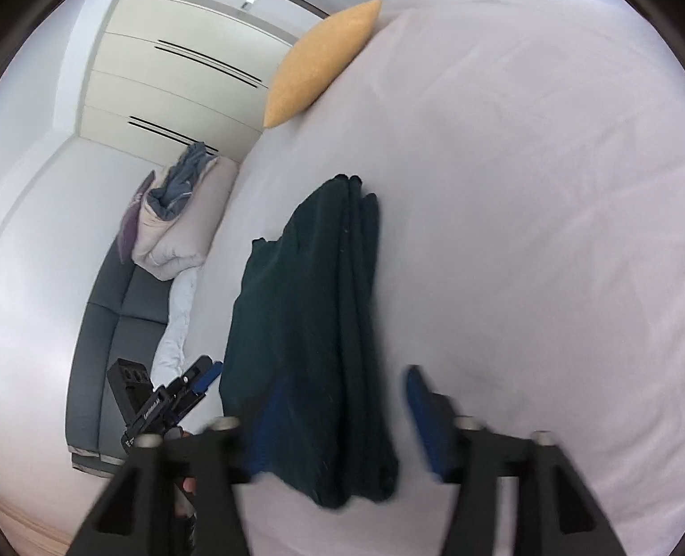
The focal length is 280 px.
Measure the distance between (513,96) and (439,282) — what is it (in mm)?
165

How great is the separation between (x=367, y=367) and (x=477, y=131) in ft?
0.643

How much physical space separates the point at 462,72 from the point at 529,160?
0.548ft

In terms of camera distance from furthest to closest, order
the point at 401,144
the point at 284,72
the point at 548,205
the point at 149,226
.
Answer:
the point at 149,226, the point at 284,72, the point at 401,144, the point at 548,205

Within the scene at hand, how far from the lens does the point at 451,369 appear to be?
13.9 cm

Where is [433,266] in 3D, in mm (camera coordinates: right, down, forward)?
(60, -8, 174)

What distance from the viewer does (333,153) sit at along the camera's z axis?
0.391 m

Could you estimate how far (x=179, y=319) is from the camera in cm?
113.9

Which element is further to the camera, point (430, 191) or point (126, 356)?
point (126, 356)

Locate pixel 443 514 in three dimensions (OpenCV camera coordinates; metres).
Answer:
(0.056, 0.130, 0.101)

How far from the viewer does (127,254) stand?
3.985 feet

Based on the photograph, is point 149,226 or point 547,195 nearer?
point 547,195

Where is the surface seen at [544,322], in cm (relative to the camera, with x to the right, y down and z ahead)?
(9.6, 1.9, 10.3)

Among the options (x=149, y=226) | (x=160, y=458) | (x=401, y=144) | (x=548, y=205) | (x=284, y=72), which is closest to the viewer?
(x=160, y=458)

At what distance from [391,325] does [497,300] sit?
0.078 meters

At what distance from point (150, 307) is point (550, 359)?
1.808 m

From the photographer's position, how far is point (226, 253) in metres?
0.810

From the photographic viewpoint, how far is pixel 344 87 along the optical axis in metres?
0.496

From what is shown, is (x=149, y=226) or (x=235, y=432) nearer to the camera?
(x=235, y=432)

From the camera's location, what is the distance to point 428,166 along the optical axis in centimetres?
21.0

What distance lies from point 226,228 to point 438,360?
3.307 feet

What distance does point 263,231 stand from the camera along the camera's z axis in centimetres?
53.8

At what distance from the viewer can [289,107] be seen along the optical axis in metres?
0.588
